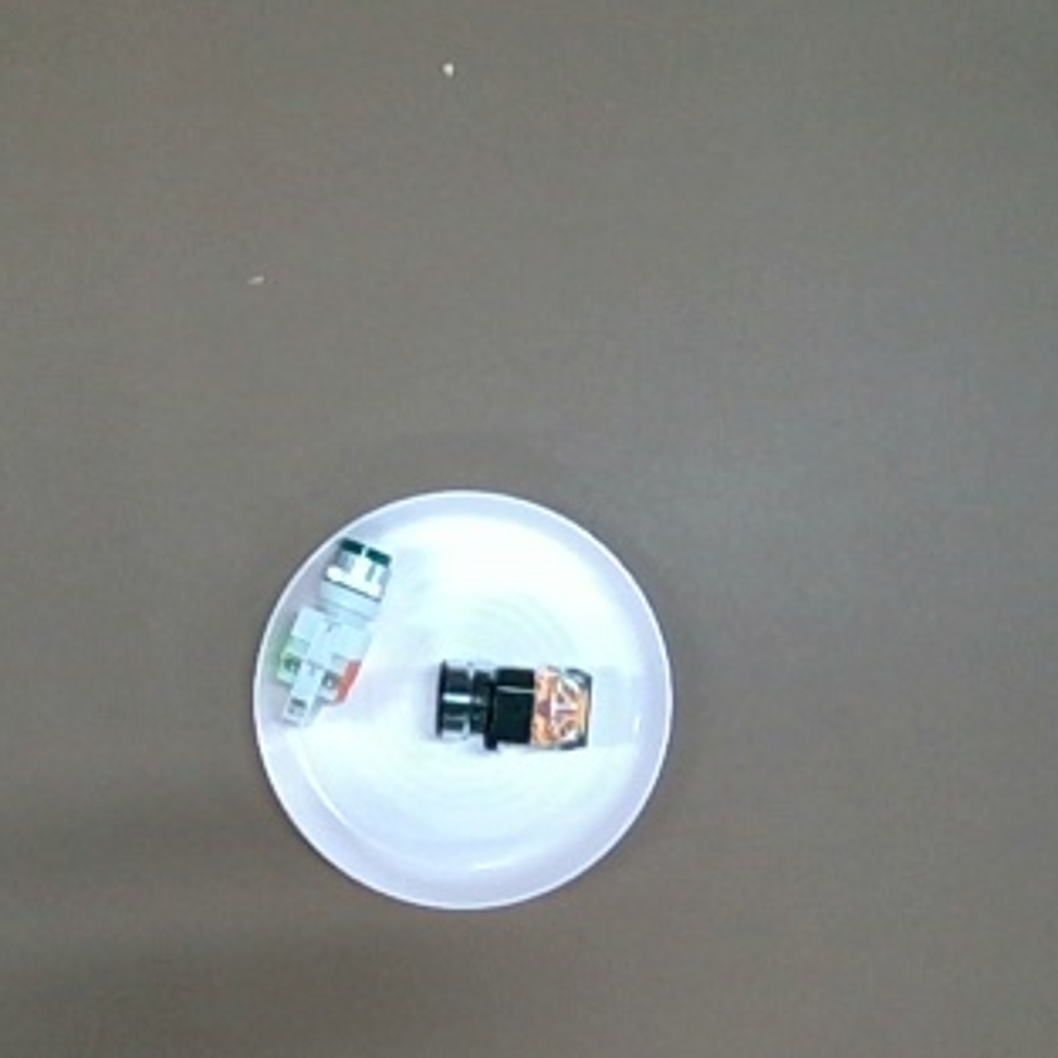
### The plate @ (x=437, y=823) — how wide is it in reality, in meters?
0.18m or so.

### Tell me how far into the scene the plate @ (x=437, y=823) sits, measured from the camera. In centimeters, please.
I'd say 60cm.

